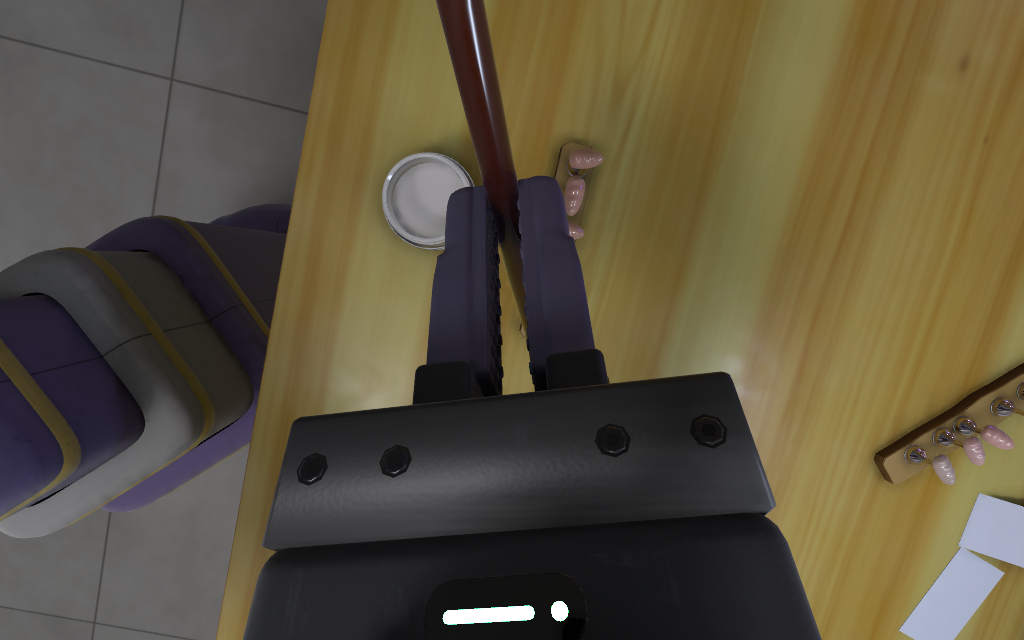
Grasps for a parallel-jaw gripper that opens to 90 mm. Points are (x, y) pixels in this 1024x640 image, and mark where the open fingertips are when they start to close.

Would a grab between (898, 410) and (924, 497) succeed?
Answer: Yes

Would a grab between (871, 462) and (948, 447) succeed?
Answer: No

